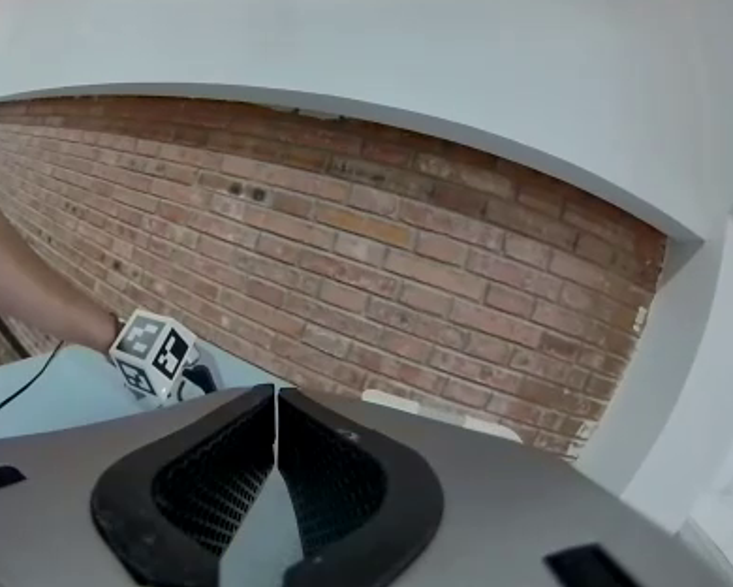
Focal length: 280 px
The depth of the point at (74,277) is 72.2 centimeters.
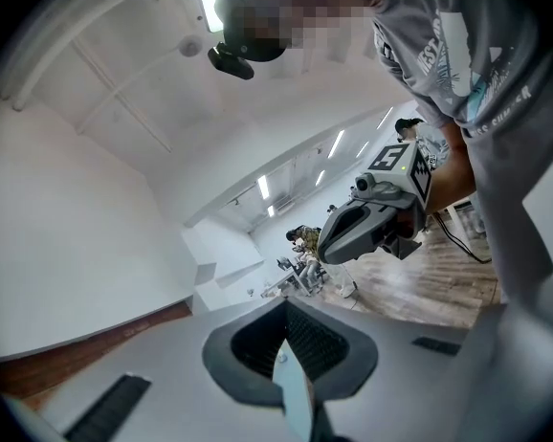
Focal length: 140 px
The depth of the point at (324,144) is 377.3 centimeters.
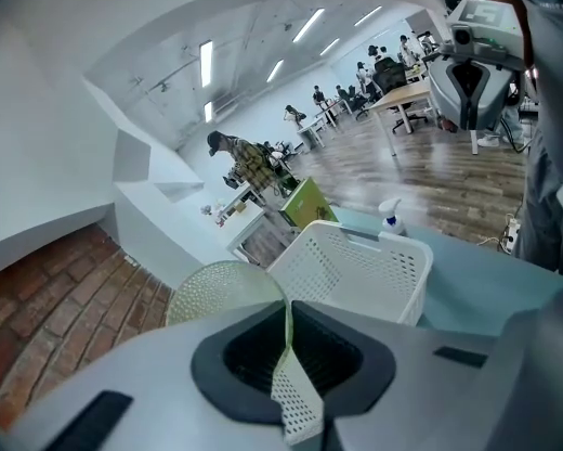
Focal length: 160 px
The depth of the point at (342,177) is 253.4 centimeters.
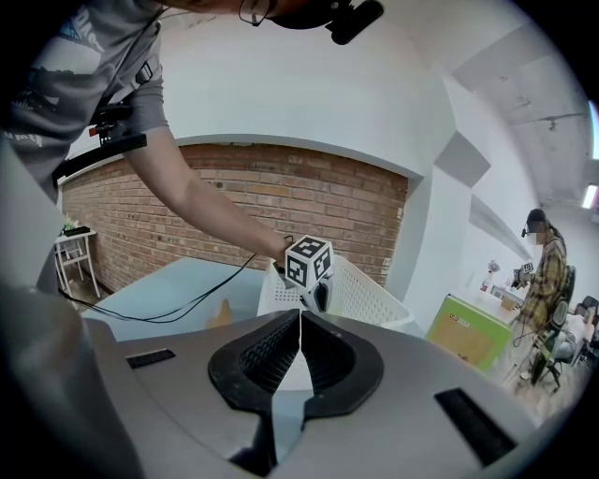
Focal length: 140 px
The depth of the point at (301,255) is 25.2 centimeters.
